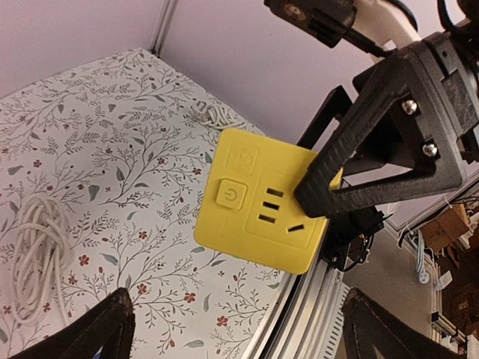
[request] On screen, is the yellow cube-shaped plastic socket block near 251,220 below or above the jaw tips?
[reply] Above.
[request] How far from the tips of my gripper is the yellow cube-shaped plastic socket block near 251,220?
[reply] 4.0 cm.
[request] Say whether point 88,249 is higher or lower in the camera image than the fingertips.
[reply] Higher.
